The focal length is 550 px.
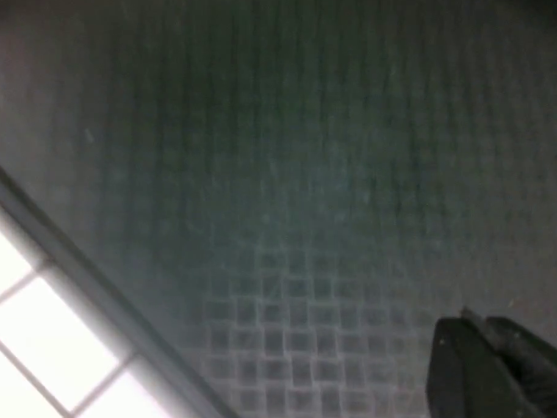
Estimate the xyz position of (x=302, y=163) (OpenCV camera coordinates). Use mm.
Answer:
(11, -21, 255)

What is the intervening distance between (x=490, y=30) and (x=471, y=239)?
0.435 feet

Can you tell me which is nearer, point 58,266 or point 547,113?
point 58,266

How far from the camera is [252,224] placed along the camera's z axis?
23.9 cm

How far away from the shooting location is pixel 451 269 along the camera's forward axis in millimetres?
242

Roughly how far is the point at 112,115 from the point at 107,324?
0.095 metres

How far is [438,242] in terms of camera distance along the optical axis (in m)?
0.248

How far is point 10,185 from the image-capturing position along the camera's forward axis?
0.225 meters

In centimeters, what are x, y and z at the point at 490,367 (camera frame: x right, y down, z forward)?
(3.5, 2.6, 9.2)

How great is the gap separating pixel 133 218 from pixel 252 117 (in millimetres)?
74

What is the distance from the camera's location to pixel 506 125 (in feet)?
0.927

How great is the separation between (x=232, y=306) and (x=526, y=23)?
0.240 meters

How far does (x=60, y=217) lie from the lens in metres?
0.224

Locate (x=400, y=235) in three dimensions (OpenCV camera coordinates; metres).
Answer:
(0.054, 0.012, 0.246)

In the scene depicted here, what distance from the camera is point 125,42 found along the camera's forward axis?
0.876 feet

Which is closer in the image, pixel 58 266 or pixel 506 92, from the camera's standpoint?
pixel 58 266

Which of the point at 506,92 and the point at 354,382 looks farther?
the point at 506,92

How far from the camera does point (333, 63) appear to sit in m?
0.282

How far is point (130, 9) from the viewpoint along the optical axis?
276 mm

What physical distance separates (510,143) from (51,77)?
222mm
